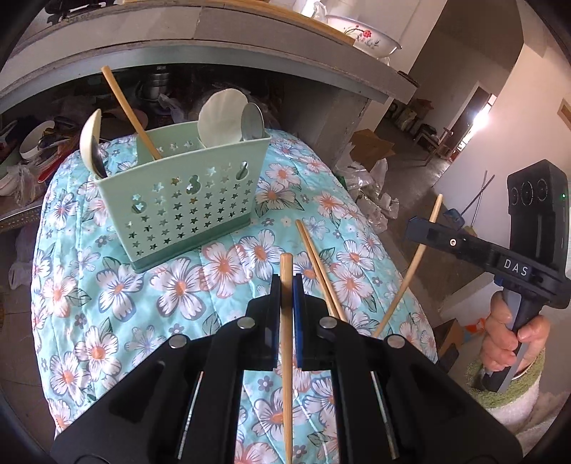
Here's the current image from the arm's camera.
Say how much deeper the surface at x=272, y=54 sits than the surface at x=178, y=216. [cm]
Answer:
Just about 7.2 cm.
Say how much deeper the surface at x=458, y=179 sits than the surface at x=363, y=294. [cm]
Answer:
Just about 157.1 cm.
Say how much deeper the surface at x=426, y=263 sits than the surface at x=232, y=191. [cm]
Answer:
Just about 102.5 cm.
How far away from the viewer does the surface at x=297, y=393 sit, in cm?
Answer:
It's roughly 19.5 cm from the lens.
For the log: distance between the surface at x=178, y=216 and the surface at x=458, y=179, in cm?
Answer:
Looks like 268.3 cm.
